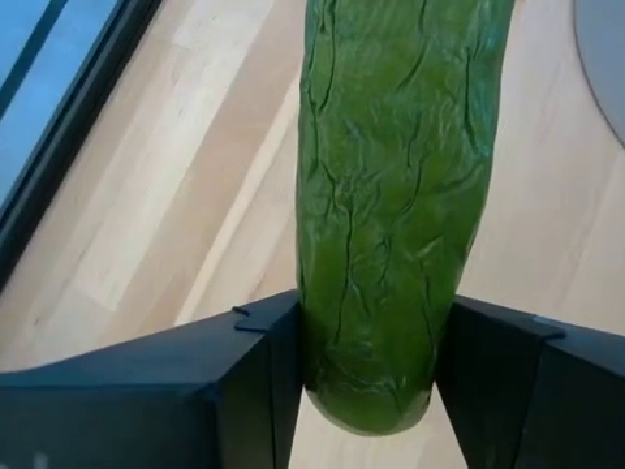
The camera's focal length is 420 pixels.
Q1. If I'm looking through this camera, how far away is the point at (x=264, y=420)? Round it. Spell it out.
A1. six centimetres

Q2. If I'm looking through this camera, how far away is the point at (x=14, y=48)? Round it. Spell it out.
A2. one hundred sixty-three centimetres

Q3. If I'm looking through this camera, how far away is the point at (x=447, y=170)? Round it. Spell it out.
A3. eight centimetres

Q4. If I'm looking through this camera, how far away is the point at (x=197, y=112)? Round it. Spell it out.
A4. thirty-five centimetres

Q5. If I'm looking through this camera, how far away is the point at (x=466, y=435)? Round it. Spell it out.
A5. eight centimetres

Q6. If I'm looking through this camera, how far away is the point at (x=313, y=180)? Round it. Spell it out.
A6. eight centimetres

